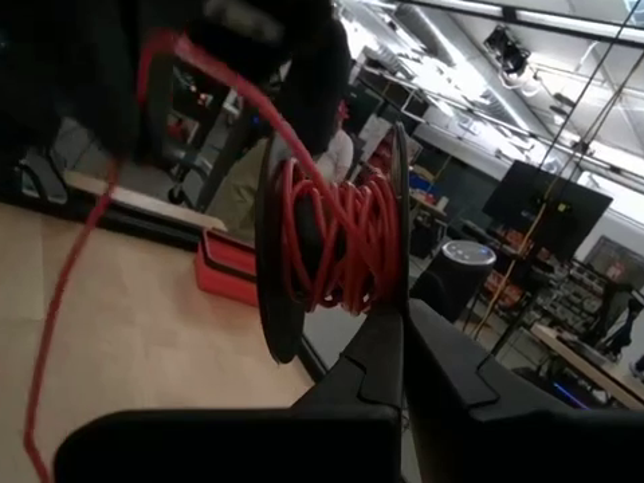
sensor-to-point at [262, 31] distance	20 centimetres
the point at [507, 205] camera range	257 centimetres
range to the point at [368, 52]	538 centimetres
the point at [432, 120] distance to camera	527 centimetres
